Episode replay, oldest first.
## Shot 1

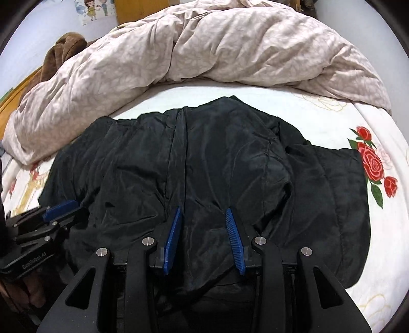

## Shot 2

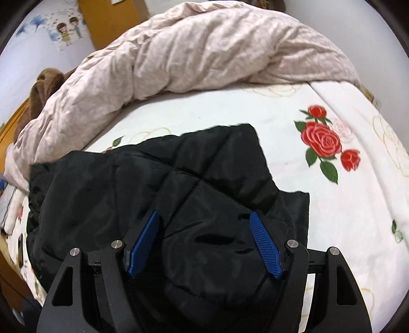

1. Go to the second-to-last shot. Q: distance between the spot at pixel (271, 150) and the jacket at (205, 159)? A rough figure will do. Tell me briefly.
Approximately 6 cm.
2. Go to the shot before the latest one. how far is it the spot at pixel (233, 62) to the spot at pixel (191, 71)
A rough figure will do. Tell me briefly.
Looks like 12 cm.
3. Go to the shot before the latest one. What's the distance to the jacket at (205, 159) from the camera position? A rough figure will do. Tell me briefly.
I'd say 13 cm.
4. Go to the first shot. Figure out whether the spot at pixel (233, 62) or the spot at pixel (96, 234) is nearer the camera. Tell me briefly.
Should be the spot at pixel (96, 234).
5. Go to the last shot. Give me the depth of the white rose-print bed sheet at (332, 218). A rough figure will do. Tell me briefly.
I'd say 16 cm.
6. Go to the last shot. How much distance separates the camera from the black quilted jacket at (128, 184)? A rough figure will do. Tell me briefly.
It's about 14 cm away.
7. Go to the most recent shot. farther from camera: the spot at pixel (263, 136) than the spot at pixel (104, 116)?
no
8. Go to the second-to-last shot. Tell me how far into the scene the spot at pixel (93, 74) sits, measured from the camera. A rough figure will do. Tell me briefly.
I'd estimate 27 cm.
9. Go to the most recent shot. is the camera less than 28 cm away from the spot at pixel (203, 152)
yes
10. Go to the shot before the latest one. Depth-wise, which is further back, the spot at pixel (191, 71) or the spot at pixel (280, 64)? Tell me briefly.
I think the spot at pixel (191, 71).
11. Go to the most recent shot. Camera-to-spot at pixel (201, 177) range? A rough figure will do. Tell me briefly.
Close to 14 cm.
